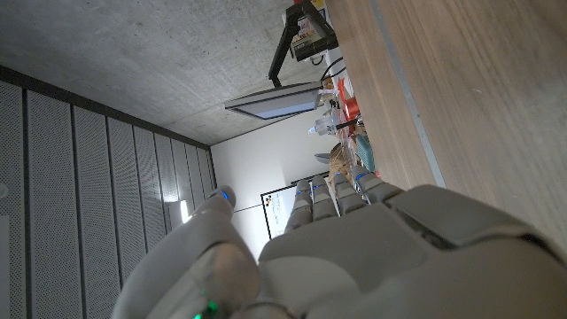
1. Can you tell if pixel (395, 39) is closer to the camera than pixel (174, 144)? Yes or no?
yes
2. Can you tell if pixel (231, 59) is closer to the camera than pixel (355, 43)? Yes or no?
no
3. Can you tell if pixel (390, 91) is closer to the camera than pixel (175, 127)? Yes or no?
yes
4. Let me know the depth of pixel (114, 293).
~4.3 ft
